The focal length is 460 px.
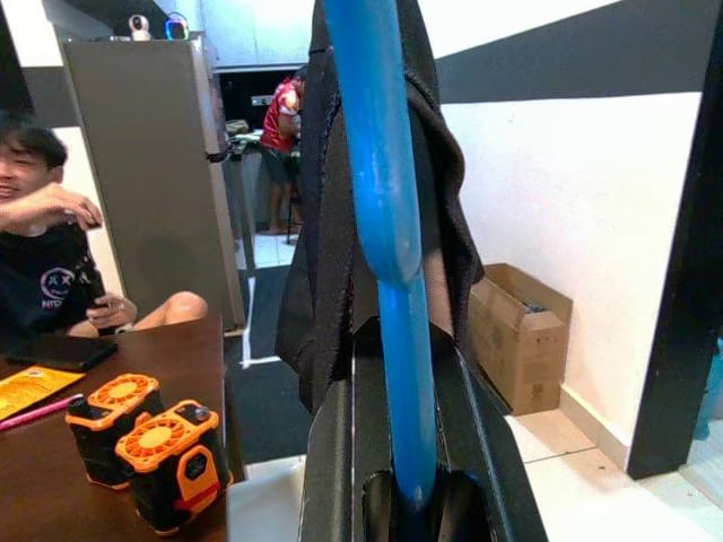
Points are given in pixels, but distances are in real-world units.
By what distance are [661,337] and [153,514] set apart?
1135 mm

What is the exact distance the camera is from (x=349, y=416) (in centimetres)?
7.1

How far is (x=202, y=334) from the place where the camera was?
2.804ft

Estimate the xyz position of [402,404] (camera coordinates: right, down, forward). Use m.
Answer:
(0.006, 0.019, 0.061)

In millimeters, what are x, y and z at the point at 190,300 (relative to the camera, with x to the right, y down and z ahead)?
(-394, 82, 1046)

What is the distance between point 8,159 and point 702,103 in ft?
4.461

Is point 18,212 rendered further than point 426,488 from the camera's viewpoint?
Yes

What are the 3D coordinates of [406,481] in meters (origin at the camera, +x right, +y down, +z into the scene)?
(0.006, 0.030, 0.063)

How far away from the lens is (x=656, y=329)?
3.582ft

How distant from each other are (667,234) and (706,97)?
0.293 metres

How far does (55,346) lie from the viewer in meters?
0.821

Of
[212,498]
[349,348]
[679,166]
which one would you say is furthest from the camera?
[679,166]

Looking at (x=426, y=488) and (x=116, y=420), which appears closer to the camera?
(x=426, y=488)

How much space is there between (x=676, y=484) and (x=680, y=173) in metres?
0.842

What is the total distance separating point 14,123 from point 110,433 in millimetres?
715

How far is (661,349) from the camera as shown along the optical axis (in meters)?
1.096

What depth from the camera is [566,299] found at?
1.388 meters

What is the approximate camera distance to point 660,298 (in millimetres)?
1073

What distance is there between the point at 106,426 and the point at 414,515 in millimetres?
519

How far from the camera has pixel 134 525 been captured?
449 millimetres

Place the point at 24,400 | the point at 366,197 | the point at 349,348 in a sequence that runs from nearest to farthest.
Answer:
the point at 366,197 → the point at 349,348 → the point at 24,400

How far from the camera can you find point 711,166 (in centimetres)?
94.8

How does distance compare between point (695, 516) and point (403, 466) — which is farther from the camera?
point (695, 516)
